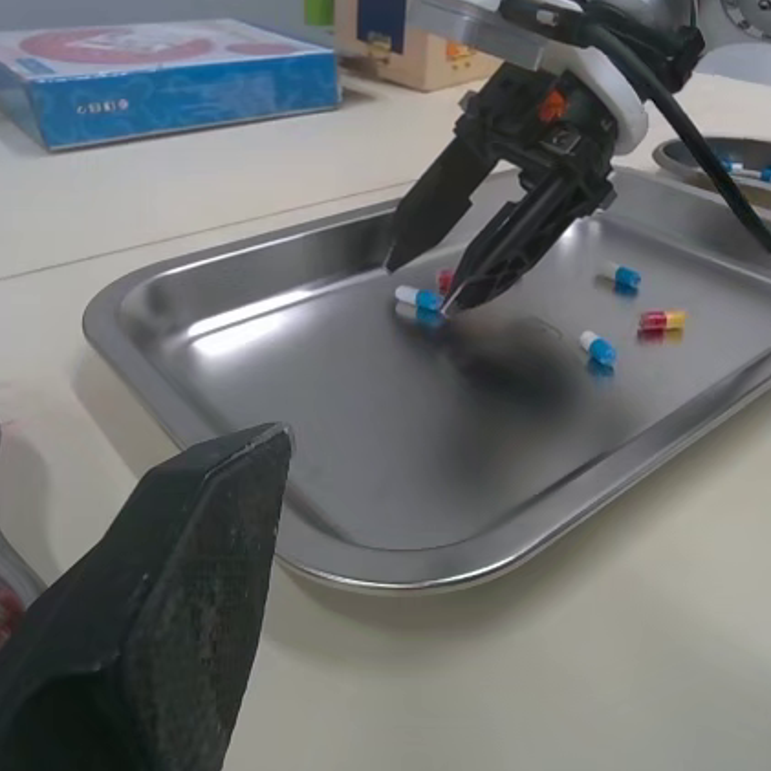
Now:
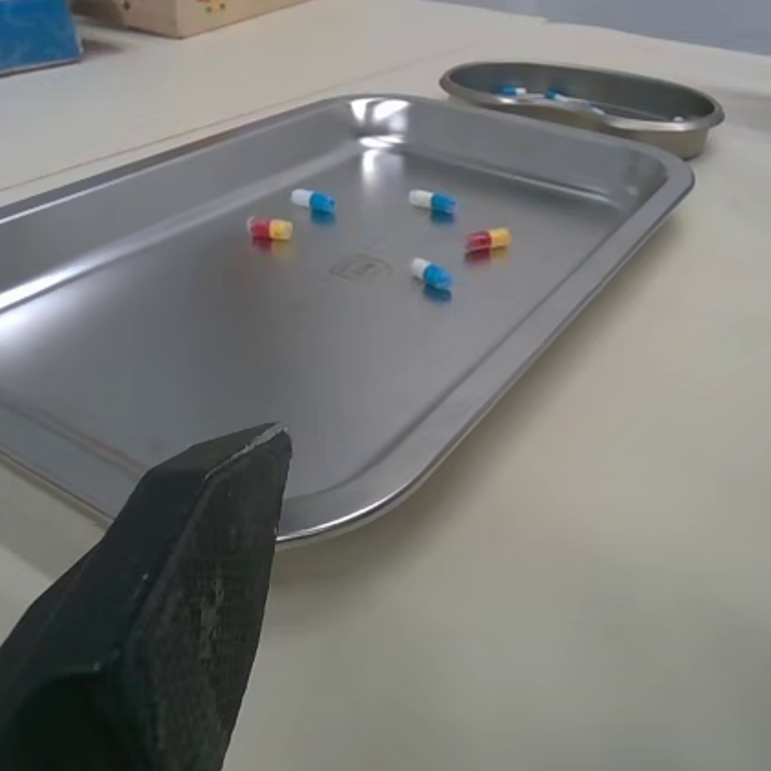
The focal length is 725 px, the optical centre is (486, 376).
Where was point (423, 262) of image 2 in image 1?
[592, 335]
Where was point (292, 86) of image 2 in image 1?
hidden
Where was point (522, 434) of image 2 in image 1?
[649, 529]
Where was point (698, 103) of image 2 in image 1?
out of view
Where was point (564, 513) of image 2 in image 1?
[672, 621]
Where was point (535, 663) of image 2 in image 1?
[602, 770]
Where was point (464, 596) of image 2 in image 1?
[549, 681]
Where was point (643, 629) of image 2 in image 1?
[725, 766]
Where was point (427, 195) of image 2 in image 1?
[614, 266]
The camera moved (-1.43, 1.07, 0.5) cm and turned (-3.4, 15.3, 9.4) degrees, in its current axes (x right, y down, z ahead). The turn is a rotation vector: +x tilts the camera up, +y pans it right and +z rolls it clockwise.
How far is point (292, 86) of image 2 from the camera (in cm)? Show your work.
Match in image 1: hidden, so can't triangulate
Depth ≈ 50.0 cm
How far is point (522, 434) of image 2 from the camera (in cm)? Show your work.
Match in image 1: (649, 529)
Lens distortion: small
With the camera's turn undone = (649, 529) rotated by (3.4, -15.3, -9.4) degrees = (471, 469)
Parallax in x = 471 - 522 = -51 px
Pixels from centre = 471 - 486 = -15 px
Depth = (focal length * move right - pixels from centre * move ahead) / parallax = (725 * (-1.43) - (-15) * 0.5) / (-51) = (-1036.75 - (-7.5)) / (-51) = -1029.25 / (-51) = 20.2 cm
